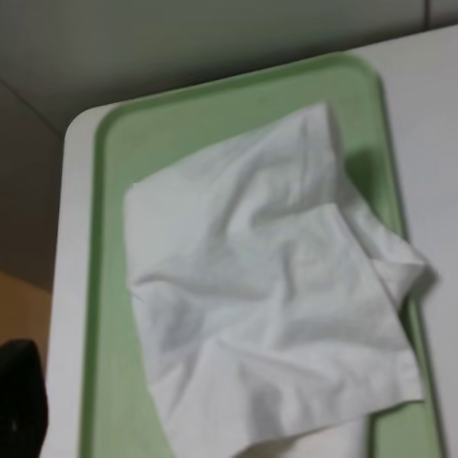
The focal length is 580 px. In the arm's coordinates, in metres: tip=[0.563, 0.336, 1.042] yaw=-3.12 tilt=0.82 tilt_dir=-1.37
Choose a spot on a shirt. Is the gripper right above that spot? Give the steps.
Shirt: pixel (265, 287)
Going straight down, the gripper lands at: (349, 445)
Gap right in the image ≈ -0.050 m
Gap up in the image ≈ 0.102 m
Image right, in the arm's axes = (cos(yaw), sin(yaw)) = (cos(-3.12), sin(-3.12)) = (-1.000, -0.022)
Image up, in the arm's axes = (-sin(yaw), cos(yaw)) = (0.022, -1.000)
Move = gap right · image right + gap up · image up = -0.050 · (-1.000, -0.022) + 0.102 · (0.022, -1.000) = (0.052, -0.101) m
Target = tip + move = (0.563, 0.336) + (0.052, -0.101) = (0.615, 0.235) m
Distance to move = √(0.052² + (-0.101)²) = 0.114 m
Lined up (within 0.02 m)? 0.114 ≥ 0.02, so no
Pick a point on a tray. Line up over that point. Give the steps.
Tray: pixel (188, 125)
Going straight down, the gripper lands at: (349, 445)
Gap right in the image ≈ -0.128 m
Gap up in the image ≈ 0.278 m
Image right, in the arm's axes = (cos(yaw), sin(yaw)) = (cos(-3.12), sin(-3.12)) = (-1.000, -0.022)
Image up, in the arm's axes = (-sin(yaw), cos(yaw)) = (0.022, -1.000)
Move = gap right · image right + gap up · image up = -0.128 · (-1.000, -0.022) + 0.278 · (0.022, -1.000) = (0.134, -0.275) m
Target = tip + move = (0.563, 0.336) + (0.134, -0.275) = (0.697, 0.061) m
Distance to move = √(0.134² + (-0.275)²) = 0.306 m
Already lined up (within 0.02 m)? 0.306 ≥ 0.02, so no
